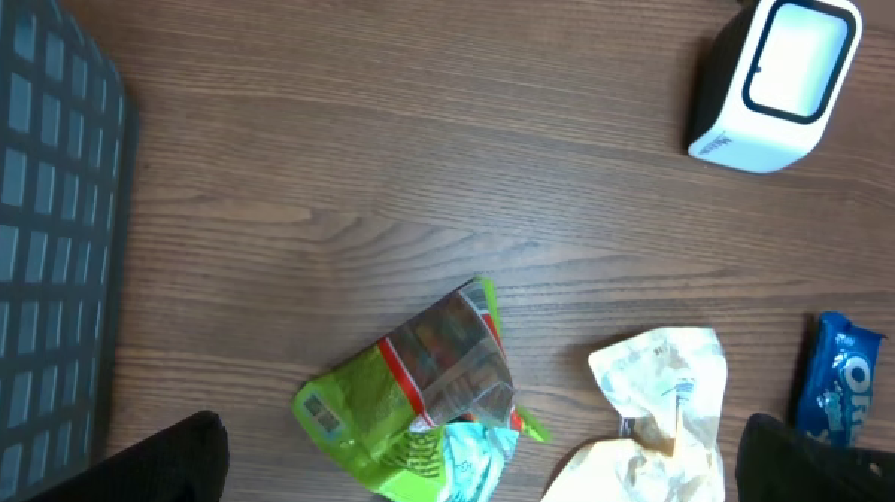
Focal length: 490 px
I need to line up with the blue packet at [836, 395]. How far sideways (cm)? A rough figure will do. 31 cm to the right
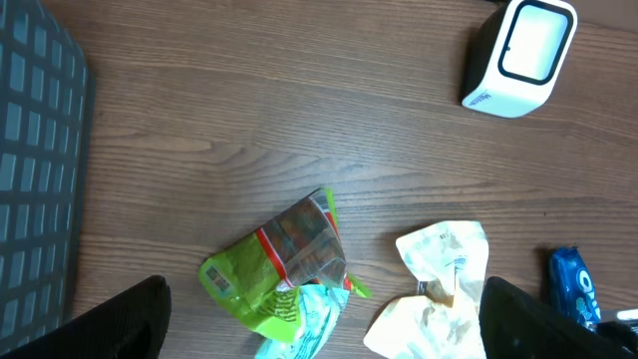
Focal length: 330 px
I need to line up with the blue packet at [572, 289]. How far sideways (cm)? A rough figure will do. 31 cm to the right
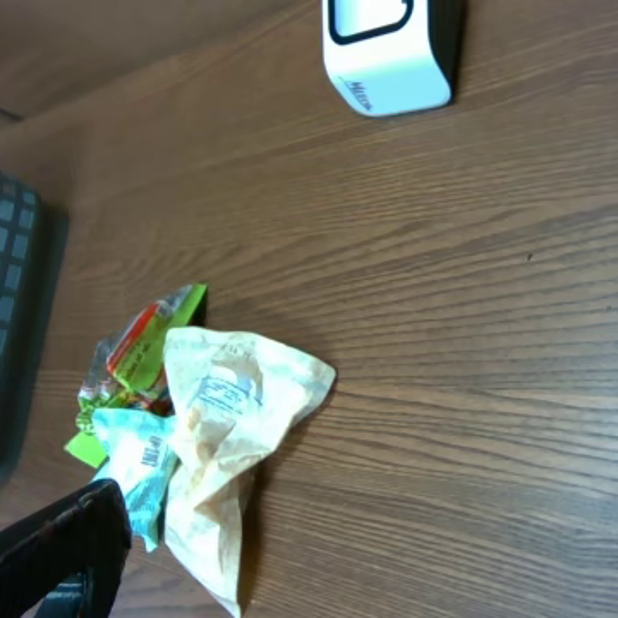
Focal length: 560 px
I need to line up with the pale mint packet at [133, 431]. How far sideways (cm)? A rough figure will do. 20 cm to the left
